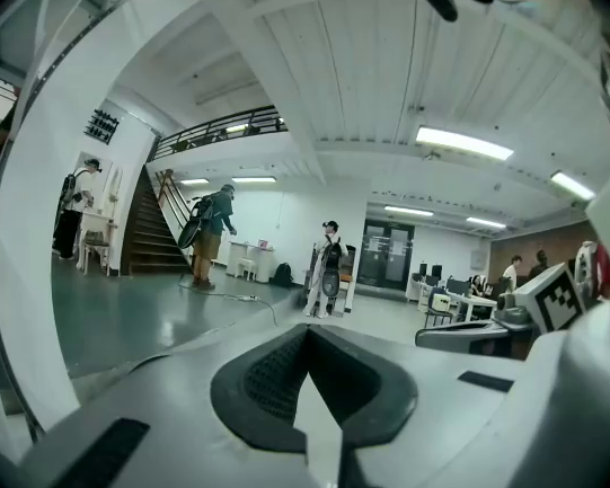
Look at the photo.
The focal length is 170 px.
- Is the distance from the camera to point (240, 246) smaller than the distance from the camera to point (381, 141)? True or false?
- false
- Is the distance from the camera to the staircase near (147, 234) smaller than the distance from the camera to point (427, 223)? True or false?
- true
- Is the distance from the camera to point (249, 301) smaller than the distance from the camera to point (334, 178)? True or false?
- true
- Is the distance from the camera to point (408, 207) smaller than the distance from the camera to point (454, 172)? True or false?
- false
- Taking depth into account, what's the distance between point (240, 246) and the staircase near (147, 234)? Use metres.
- 1.87 metres
